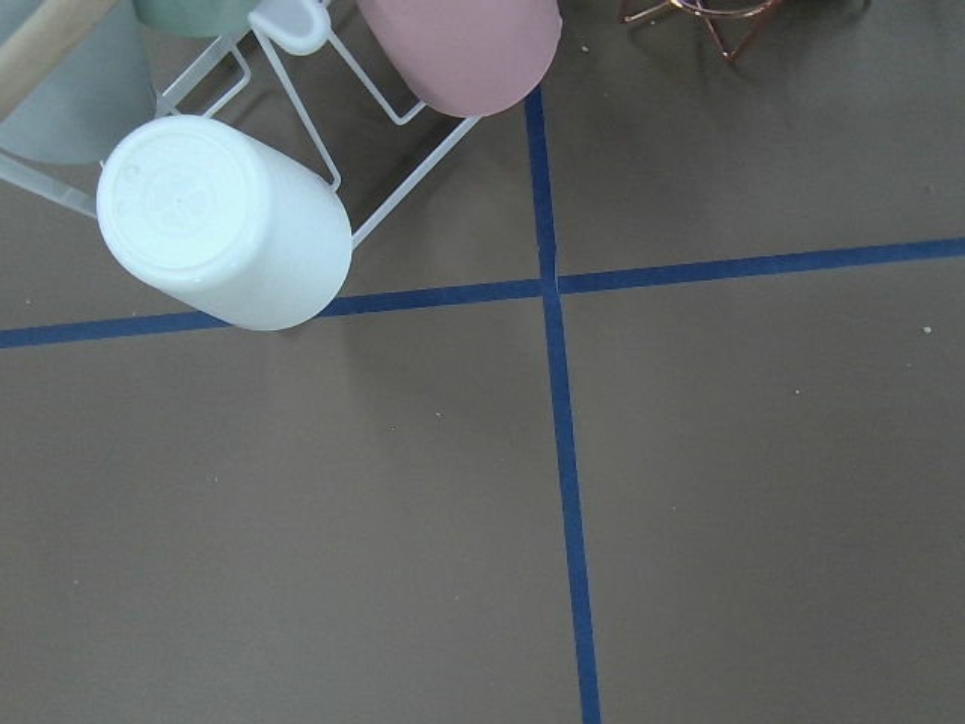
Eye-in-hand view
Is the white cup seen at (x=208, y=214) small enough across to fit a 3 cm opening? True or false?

false

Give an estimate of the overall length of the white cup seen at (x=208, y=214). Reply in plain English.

Measured along its longest side, the white cup seen at (x=208, y=214) is about 9.9 cm.

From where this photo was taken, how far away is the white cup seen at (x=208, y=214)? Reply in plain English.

The scene depth at the white cup seen at (x=208, y=214) is 22.5 cm.

